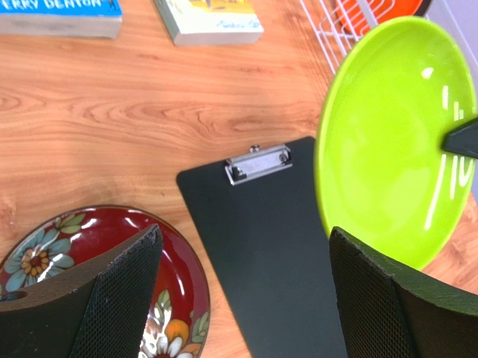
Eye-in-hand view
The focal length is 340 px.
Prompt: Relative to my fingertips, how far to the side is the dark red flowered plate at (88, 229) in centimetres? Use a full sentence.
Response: The off-center distance of the dark red flowered plate at (88, 229) from the gripper centerline is 12.2 centimeters left.

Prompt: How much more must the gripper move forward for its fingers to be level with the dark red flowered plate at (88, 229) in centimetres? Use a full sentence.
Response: To be level with the dark red flowered plate at (88, 229), the gripper must still advance 6.4 centimeters.

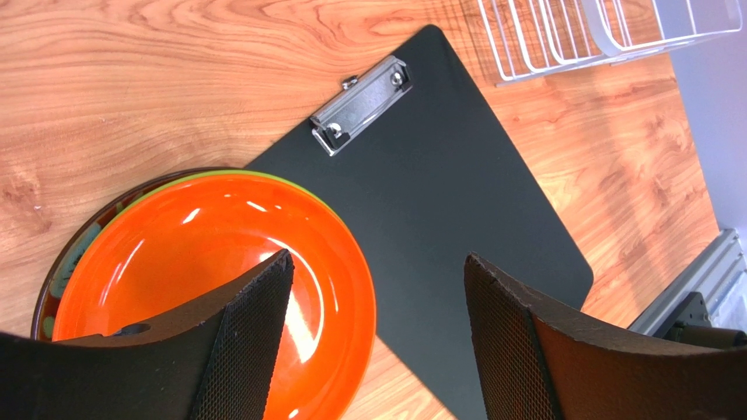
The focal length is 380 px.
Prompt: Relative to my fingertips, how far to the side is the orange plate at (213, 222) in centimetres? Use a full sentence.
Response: The off-center distance of the orange plate from the gripper centerline is 8.9 centimeters left.

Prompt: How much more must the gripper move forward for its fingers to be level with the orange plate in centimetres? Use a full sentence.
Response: To be level with the orange plate, the gripper must still advance 4.5 centimeters.

